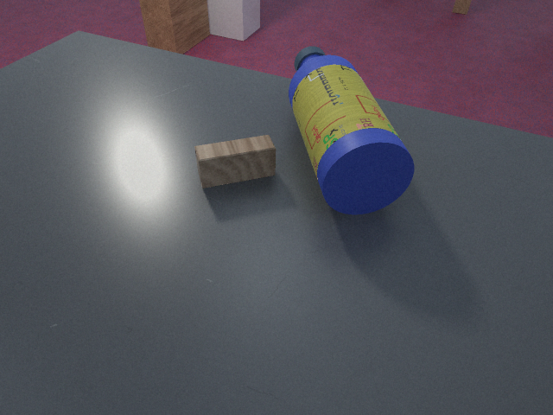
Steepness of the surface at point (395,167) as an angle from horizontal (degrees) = 90
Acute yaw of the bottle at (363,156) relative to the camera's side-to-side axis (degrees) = 81
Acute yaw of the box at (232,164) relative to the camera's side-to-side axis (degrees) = 17
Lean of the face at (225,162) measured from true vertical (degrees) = 0
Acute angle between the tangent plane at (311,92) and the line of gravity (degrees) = 44
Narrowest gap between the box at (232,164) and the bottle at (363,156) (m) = 0.02
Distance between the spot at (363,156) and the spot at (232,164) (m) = 0.09
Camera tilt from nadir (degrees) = 46
